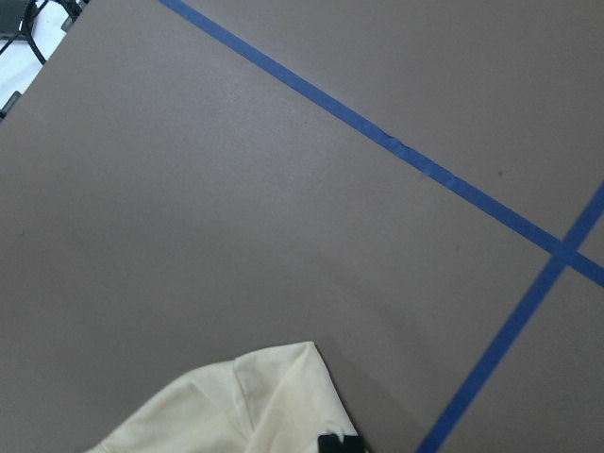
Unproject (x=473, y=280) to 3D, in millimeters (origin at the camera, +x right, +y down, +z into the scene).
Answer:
(107, 35, 274)

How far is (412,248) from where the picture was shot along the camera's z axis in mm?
283

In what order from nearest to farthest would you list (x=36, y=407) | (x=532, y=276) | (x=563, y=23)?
(x=532, y=276) → (x=563, y=23) → (x=36, y=407)

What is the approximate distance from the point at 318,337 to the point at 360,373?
3.5 cm

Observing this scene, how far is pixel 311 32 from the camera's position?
320 mm

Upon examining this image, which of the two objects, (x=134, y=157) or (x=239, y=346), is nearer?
(x=239, y=346)

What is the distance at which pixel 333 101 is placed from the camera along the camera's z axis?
309mm

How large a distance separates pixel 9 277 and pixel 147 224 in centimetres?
12.1

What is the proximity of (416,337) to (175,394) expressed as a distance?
164mm

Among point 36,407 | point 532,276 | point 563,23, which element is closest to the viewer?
point 532,276

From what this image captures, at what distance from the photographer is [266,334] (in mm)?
290

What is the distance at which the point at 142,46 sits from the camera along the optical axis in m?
0.346

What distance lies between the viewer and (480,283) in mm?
272

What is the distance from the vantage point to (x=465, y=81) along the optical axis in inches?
11.56

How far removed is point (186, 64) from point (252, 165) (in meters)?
0.100

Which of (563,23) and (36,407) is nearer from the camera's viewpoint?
(563,23)

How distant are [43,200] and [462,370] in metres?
0.329

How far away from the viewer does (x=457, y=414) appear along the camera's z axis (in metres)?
0.263

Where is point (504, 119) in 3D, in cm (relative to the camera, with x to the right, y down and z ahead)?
(13.1, -6.9, 28.5)

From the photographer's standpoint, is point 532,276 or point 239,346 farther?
point 239,346

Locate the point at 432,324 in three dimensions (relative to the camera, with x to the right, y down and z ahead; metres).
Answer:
(0.081, 0.062, 0.274)

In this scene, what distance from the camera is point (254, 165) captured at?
31.3cm

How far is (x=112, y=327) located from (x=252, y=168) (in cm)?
15.3
